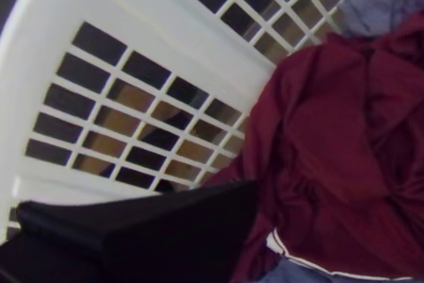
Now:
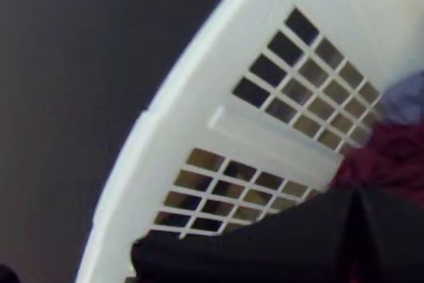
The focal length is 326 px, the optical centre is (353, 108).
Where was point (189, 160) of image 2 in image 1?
[77, 40]
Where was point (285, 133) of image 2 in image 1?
[209, 24]
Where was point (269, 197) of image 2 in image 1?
[187, 118]
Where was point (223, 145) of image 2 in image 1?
[124, 26]
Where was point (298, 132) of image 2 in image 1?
[227, 27]
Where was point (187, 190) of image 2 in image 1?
[75, 86]
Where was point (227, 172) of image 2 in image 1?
[129, 68]
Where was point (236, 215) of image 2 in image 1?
[142, 137]
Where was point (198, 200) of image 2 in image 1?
[90, 105]
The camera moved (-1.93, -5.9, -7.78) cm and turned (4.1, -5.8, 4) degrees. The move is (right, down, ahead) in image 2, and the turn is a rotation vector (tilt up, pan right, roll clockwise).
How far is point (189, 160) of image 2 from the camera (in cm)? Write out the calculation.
Match in image 1: (77, 40)
Lens distortion: too large to triangulate
Depth by eye ~ 22.8 cm
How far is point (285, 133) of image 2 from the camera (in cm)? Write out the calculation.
Match in image 1: (209, 24)
Lens distortion: too large to triangulate
Depth by eye ~ 28.5 cm
